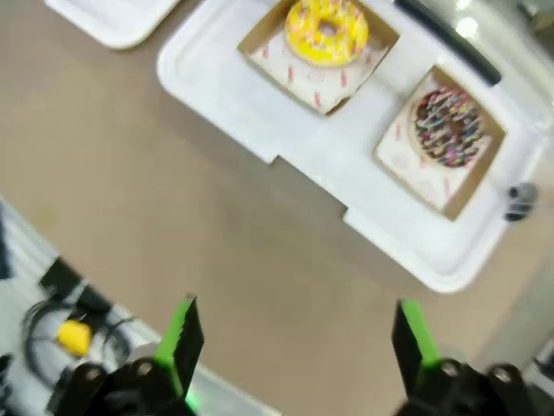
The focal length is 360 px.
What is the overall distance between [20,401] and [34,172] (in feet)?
1.813

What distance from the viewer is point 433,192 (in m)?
0.403

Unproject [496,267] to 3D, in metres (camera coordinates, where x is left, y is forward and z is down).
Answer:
(-0.301, 0.423, 0.082)

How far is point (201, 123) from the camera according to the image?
1.305 ft

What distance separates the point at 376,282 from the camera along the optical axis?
41.7cm

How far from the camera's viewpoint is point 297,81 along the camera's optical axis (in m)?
0.388

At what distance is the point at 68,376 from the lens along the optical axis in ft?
1.796

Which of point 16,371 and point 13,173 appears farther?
point 16,371

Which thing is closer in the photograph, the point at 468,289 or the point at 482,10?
the point at 482,10

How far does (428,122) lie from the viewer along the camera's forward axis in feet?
1.196

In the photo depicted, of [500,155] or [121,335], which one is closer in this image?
[500,155]

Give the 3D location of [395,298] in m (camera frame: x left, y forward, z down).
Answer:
(-0.147, 0.419, 0.112)

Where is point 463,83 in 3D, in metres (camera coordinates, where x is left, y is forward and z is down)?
(-0.241, 0.399, -0.161)

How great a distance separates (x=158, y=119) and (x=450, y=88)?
0.348 metres

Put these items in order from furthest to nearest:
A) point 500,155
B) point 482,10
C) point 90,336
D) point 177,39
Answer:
point 90,336 → point 500,155 → point 177,39 → point 482,10

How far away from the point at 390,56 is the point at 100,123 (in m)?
0.361

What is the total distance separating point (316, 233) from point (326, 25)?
0.783ft

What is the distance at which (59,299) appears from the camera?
533 mm

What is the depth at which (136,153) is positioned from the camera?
15.64 inches

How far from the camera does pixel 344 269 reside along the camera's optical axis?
0.414 meters

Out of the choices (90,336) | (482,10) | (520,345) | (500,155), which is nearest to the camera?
(482,10)

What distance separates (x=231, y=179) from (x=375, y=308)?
23.2 centimetres

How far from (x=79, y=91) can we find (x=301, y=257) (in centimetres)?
34.7
